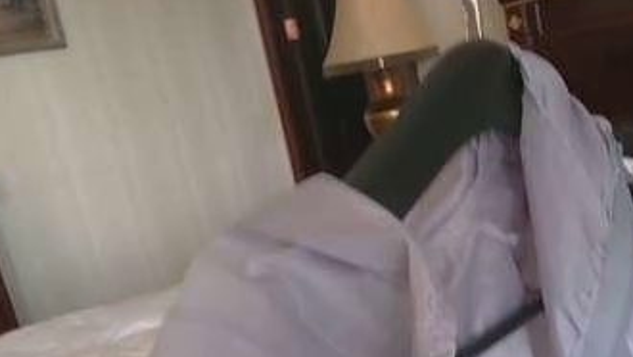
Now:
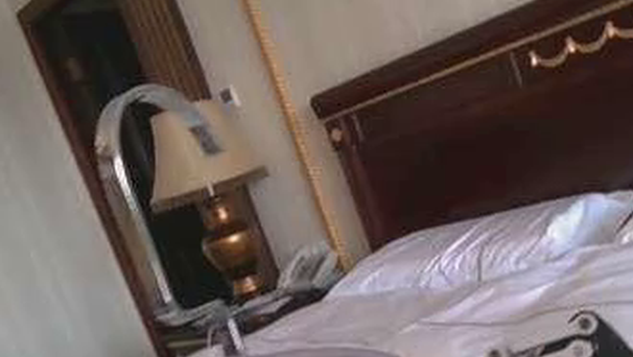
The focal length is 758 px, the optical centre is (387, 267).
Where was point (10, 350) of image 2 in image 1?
[176, 188]
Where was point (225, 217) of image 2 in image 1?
[390, 91]
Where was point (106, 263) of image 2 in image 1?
[271, 123]
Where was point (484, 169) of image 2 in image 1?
out of view
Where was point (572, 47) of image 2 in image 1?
out of view
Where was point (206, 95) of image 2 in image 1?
out of view
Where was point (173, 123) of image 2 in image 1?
out of view
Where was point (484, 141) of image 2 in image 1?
out of view
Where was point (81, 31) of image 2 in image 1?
out of view
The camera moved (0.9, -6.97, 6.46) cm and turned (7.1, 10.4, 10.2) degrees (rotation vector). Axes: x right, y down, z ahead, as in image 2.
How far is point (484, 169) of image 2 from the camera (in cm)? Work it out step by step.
Same point in image 1: out of view, so can't triangulate
Depth by eye ~ 224.6 cm
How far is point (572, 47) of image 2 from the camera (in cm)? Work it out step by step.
Same point in image 1: out of view, so can't triangulate
Depth by eye ~ 193.9 cm
